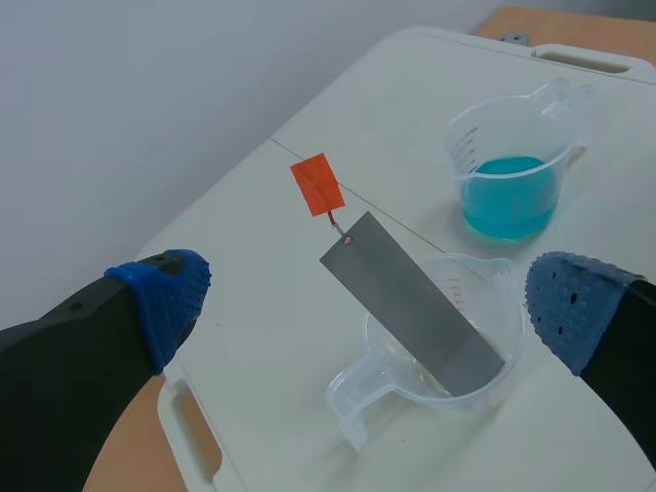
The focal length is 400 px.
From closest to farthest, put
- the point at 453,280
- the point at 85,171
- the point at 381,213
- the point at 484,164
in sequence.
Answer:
the point at 453,280 < the point at 484,164 < the point at 381,213 < the point at 85,171

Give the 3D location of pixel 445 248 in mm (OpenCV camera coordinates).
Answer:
(101, -5, 359)

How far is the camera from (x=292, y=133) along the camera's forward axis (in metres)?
0.549

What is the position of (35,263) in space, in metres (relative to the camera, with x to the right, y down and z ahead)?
(-0.438, 0.014, 0.590)

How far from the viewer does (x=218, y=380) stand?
370 millimetres

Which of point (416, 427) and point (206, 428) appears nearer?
point (416, 427)

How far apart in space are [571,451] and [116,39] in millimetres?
647

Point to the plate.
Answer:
[410,301]

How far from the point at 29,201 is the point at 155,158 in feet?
0.581

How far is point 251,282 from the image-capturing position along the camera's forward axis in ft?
1.396

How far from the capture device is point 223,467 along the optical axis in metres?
0.319

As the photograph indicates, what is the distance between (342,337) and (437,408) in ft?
0.322

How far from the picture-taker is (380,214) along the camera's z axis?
0.410 m

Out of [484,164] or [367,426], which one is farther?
[484,164]

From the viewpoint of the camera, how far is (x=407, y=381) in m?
0.248

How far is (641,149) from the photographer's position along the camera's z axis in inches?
13.34

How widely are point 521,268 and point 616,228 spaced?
77mm

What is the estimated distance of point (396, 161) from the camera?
0.443 meters
